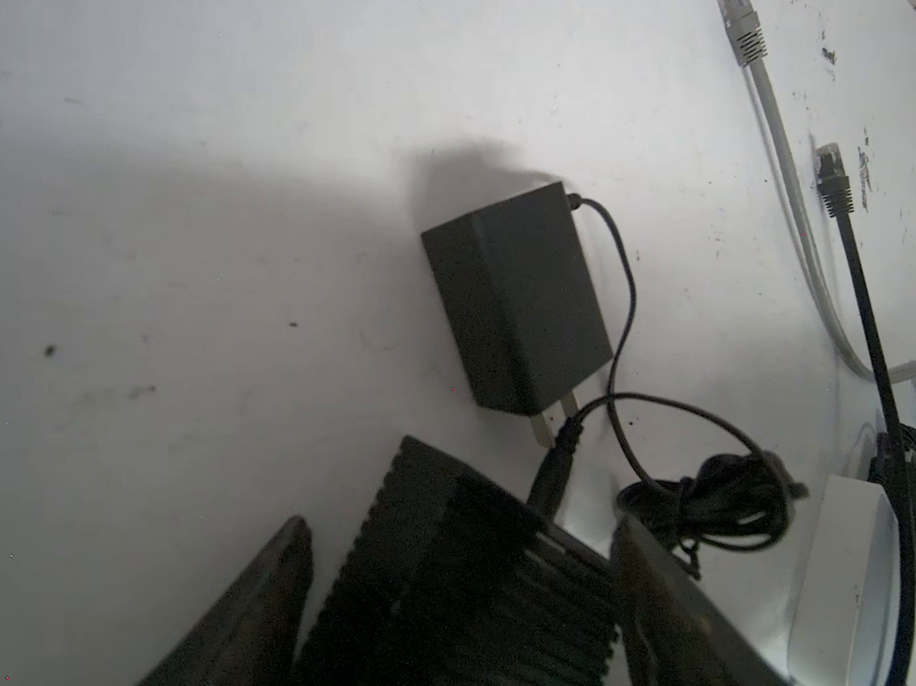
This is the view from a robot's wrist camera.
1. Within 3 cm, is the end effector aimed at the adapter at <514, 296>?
No
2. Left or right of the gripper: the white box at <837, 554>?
right
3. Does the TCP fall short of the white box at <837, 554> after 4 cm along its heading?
Yes
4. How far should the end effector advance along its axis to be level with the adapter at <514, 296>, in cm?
3.1
